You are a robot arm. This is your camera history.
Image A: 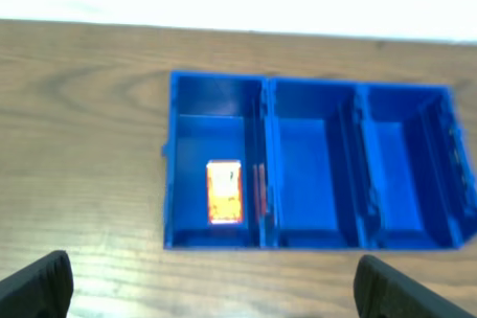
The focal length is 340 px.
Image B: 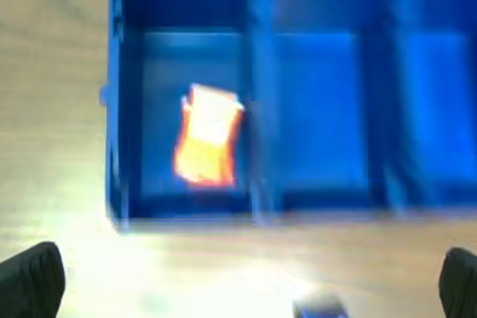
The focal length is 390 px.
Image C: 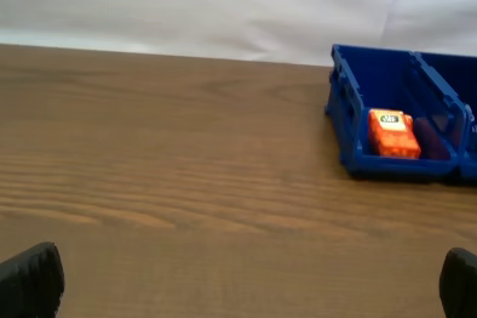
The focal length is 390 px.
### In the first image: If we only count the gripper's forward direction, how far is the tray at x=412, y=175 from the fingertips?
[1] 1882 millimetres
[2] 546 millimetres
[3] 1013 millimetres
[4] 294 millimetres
4

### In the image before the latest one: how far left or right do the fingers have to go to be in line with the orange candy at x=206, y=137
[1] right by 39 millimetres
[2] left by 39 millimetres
2

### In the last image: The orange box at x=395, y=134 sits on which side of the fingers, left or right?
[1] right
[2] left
1

